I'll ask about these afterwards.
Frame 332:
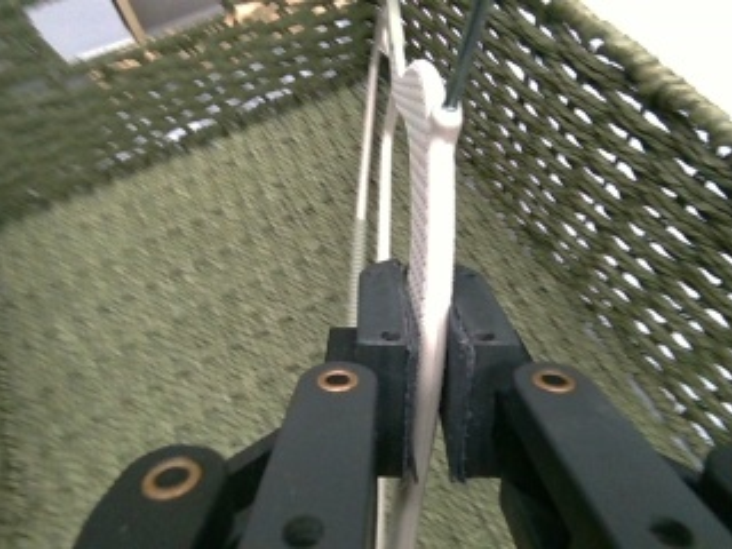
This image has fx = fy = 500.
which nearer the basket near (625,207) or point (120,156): the basket near (625,207)
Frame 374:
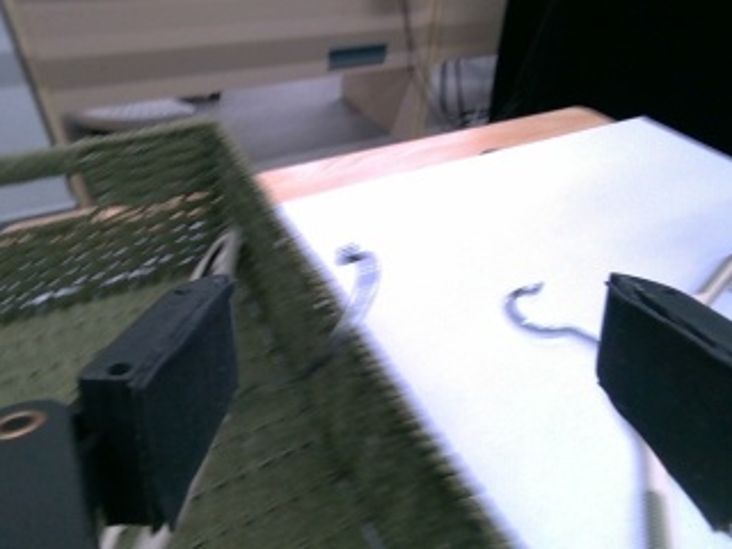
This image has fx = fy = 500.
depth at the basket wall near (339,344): 8.4 inches
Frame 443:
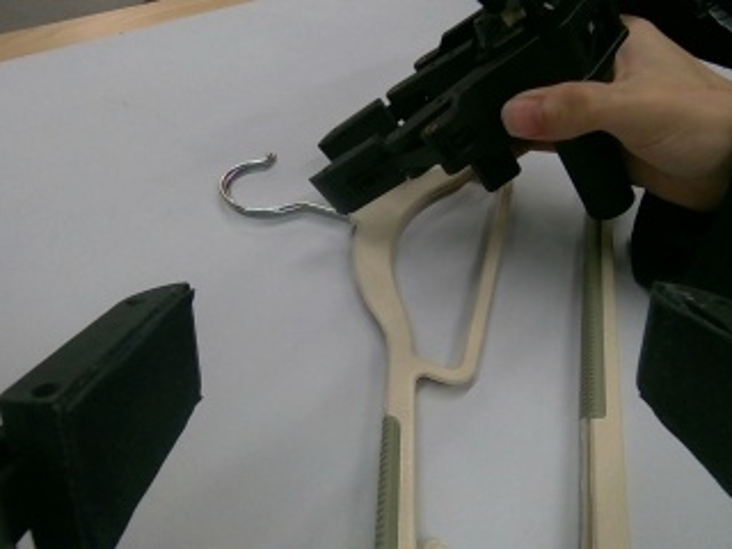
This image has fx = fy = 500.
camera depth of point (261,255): 9.5 inches
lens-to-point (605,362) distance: 8.4 inches
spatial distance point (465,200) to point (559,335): 3.8 inches
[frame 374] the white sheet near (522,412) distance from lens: 12.4 inches
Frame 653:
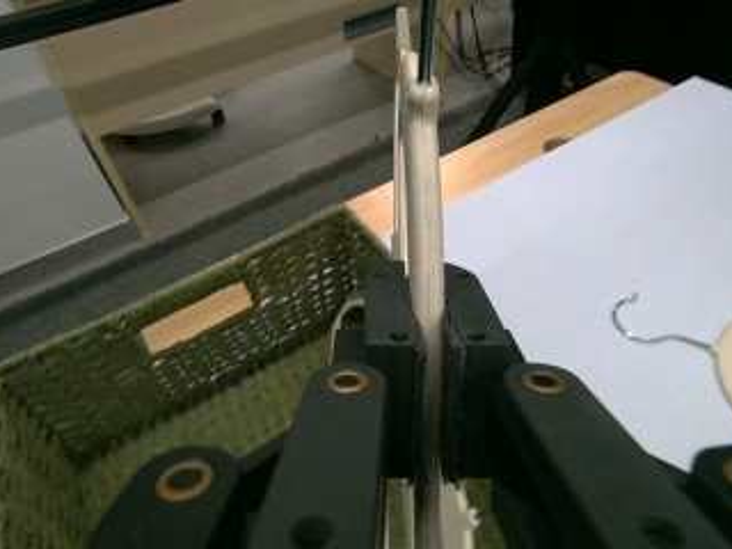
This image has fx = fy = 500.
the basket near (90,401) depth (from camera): 13.6 inches
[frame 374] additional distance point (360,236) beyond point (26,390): 5.8 inches
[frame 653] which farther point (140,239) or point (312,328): point (140,239)
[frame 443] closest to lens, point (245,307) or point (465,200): point (245,307)
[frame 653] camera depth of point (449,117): 71.0 inches
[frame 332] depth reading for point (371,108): 11.6 inches
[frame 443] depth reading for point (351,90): 14.2 inches
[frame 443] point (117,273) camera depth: 8.9 inches
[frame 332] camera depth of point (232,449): 8.1 inches
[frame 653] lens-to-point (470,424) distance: 3.2 inches
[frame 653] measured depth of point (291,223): 58.1 inches
